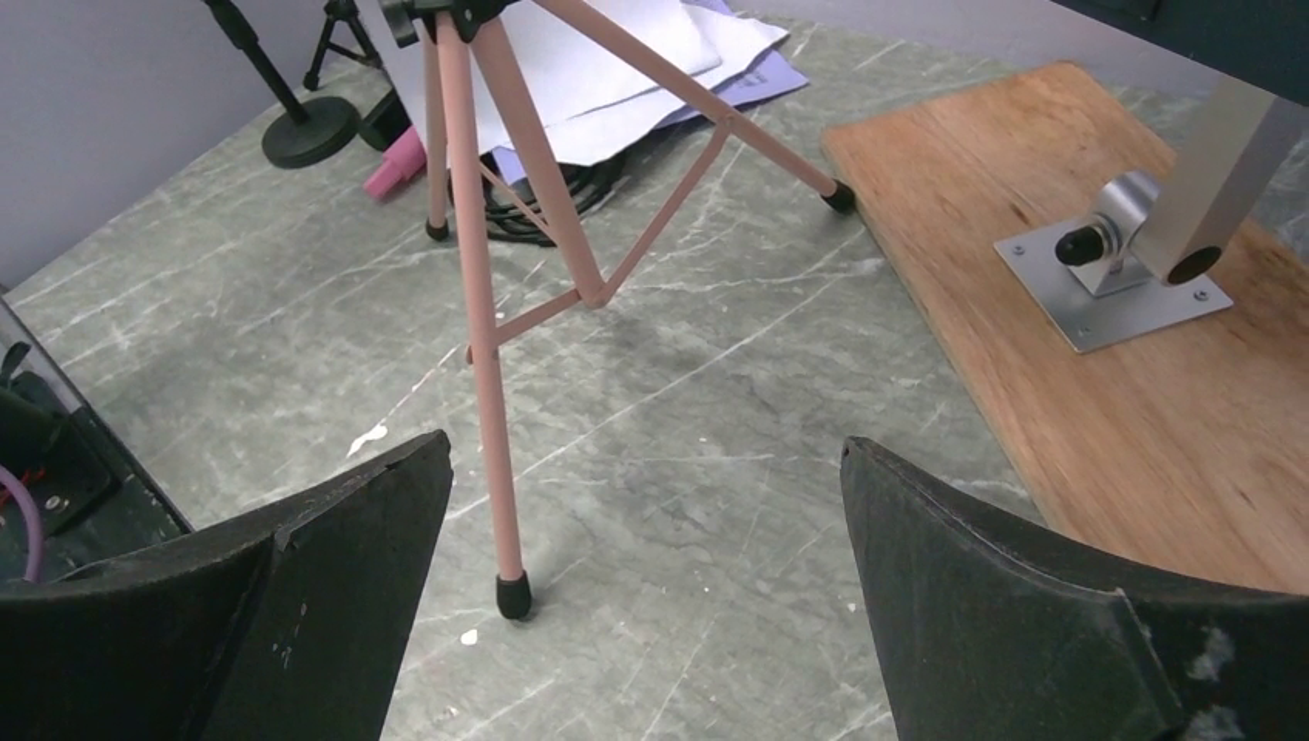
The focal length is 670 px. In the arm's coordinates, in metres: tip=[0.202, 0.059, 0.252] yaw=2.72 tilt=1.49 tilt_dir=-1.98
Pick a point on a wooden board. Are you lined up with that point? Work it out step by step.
Wooden board: pixel (1152, 428)
Going straight down, the gripper lands at: (750, 673)
Offset right in the image ≈ 0.233 m
Offset up in the image ≈ 0.114 m
Image right, in the arm's axes = (cos(yaw), sin(yaw)) = (cos(2.72), sin(2.72)) = (-0.912, 0.409)
Image up, in the arm's axes = (-sin(yaw), cos(yaw)) = (-0.409, -0.912)
Move = offset right × image right + offset up × image up = 0.233 × (-0.912, 0.409) + 0.114 × (-0.409, -0.912) = (-0.259, -0.009) m
Target = tip + move = (0.202, 0.059) + (-0.259, -0.009) = (-0.057, 0.050) m
Distance to move = √((-0.259)² + (-0.009)²) = 0.259 m
Lined up (within 0.02 m)? 0.259 ≥ 0.02, so no
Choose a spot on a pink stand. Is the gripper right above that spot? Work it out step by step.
Pink stand: pixel (451, 124)
Going straight down, the gripper lands at: (750, 673)
Offset right in the image ≈ -0.099 m
Offset up in the image ≈ 0.190 m
Image right, in the arm's axes = (cos(yaw), sin(yaw)) = (cos(2.72), sin(2.72)) = (-0.912, 0.409)
Image up, in the arm's axes = (-sin(yaw), cos(yaw)) = (-0.409, -0.912)
Move = offset right × image right + offset up × image up = -0.099 × (-0.912, 0.409) + 0.190 × (-0.409, -0.912) = (0.013, -0.214) m
Target = tip + move = (0.202, 0.059) + (0.013, -0.214) = (0.215, -0.155) m
Distance to move = √(0.013² + (-0.214)²) = 0.214 m
Lined up (within 0.02 m)? 0.214 ≥ 0.02, so no
